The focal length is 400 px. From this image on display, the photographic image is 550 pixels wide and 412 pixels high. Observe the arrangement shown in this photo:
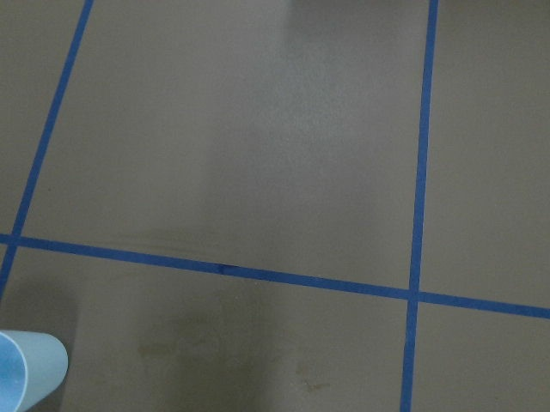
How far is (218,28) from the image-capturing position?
1.474 feet

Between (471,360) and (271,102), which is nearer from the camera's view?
(471,360)

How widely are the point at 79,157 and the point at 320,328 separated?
0.986ft

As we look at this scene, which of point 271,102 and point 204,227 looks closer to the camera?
point 204,227

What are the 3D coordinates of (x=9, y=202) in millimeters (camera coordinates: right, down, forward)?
(-270, -2, 402)

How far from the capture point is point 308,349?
0.37 meters

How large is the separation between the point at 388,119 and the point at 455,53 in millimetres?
115

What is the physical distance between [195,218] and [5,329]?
207mm

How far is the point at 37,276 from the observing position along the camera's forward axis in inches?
15.23

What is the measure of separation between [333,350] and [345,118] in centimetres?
23.7

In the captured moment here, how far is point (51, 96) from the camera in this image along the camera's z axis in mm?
429

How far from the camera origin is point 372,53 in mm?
444

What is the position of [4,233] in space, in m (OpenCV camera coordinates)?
(-0.271, 0.029, 0.396)

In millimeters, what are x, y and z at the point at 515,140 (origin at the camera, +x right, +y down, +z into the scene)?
(256, -69, 423)

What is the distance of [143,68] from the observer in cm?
43.7

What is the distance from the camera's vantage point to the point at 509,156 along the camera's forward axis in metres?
0.42

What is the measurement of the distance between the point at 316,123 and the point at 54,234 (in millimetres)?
291

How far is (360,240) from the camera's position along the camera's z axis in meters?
0.40

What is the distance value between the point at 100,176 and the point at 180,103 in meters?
0.11

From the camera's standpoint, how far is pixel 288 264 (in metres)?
0.39
